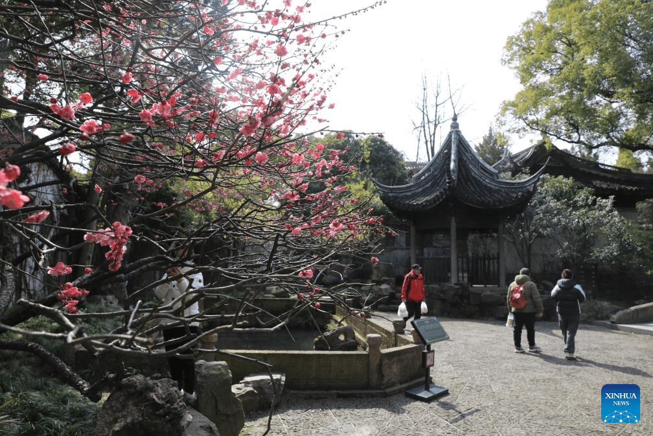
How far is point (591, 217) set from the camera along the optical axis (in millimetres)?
13258

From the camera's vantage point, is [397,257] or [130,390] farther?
[397,257]

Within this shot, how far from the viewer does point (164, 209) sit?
2.51m

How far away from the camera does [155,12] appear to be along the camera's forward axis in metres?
4.05

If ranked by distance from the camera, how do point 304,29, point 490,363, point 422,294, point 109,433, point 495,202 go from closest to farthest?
point 109,433 < point 304,29 < point 490,363 < point 422,294 < point 495,202

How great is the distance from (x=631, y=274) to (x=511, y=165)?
20.4 ft

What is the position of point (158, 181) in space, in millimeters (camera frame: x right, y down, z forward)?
(-1998, -435, 4820)

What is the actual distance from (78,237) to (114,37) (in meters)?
6.19

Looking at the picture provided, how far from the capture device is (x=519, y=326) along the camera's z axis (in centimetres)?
793

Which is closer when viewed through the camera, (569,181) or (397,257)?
(569,181)

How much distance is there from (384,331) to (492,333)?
4.20m

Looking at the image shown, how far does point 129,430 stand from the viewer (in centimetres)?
299

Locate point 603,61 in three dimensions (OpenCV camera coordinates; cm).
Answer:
(912, -515, 1335)

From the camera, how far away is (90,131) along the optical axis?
8.07 feet

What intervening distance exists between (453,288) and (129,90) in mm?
12209

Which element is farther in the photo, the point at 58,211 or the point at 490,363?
the point at 58,211

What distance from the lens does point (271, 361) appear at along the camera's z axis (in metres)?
5.62

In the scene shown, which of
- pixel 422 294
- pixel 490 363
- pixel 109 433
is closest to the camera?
pixel 109 433

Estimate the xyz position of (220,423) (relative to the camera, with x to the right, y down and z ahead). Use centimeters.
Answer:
(-106, 206, 405)

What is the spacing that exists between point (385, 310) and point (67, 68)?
1127 centimetres

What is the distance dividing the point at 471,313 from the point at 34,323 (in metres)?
11.7

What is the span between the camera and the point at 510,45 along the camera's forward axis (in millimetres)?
17359

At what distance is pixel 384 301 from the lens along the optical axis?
569 inches
